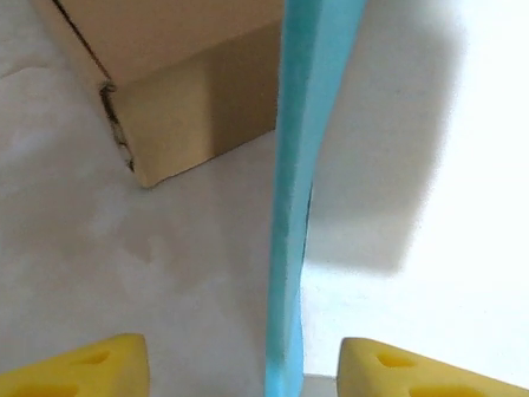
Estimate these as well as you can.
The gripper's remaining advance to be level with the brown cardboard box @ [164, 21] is 11.3 centimeters.
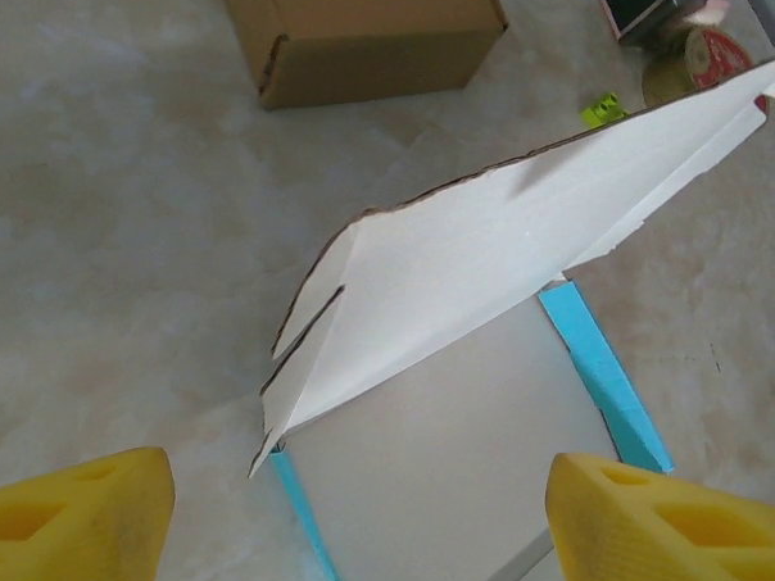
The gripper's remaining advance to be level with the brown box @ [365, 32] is 22.7 centimeters.
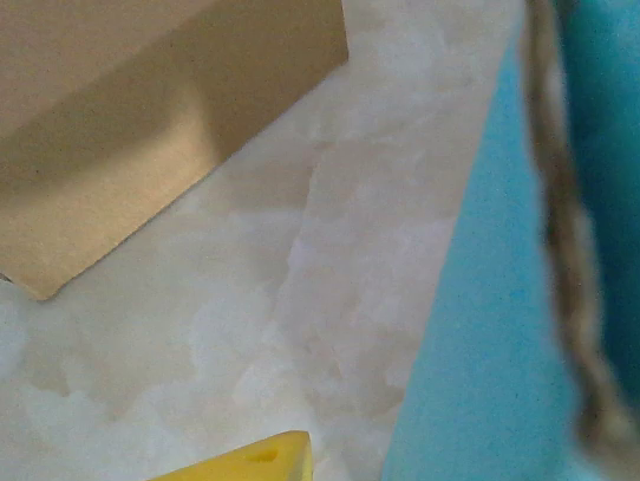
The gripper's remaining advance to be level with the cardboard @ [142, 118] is 7.6 centimeters.
